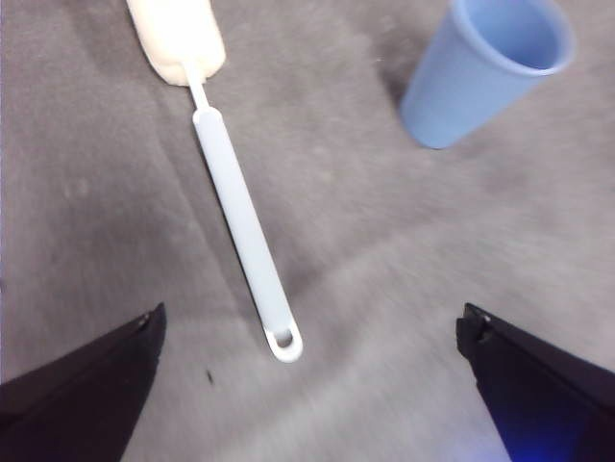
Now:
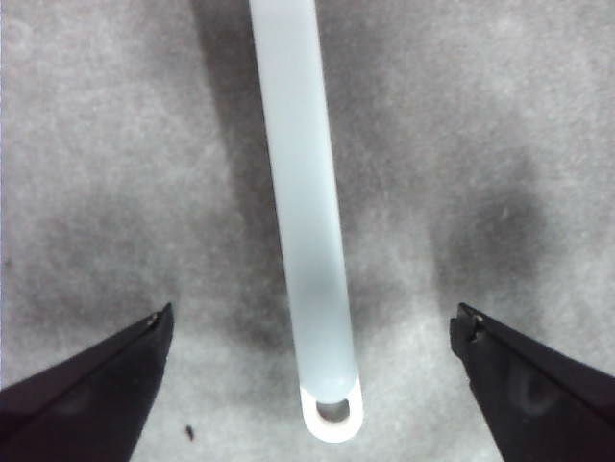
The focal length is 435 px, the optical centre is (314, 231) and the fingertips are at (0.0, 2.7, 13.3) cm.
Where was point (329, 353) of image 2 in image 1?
[275, 305]
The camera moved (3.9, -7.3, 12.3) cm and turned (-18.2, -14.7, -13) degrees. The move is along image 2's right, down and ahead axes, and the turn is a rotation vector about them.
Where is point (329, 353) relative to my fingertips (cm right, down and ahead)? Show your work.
Same point in image 1: (275, 305)
Lens distortion: small
Corrected for the turn = (275, 305) rotated by (18.2, 14.7, 13) degrees = (387, 168)
Shift in y = 168 - 353 = -185 px
Pixels from centre = 168 - 231 = -63 px
Depth = (focal length * move down - pixels from centre * move ahead) / shift = (435 * (-7.3) - (-63) * 12.3) / (-185) = (-3175.5 - (-774.9)) / (-185) = -2400.6 / (-185) = 13.0 cm
Right of the camera = (x - centre x) * depth / focal length = (329 - 314) * 13.0 / 435 = 0.4 cm
Down from the camera = (y - centre y) * depth / focal length = (353 - 231) * 13.0 / 435 = 3.6 cm
Offset = (right, down, depth) - fingertips = (0.4, 3.6, 13.0) - (0.0, 2.7, 13.3) = (0.4, 0.9, -0.3) cm
Between the fingers? yes
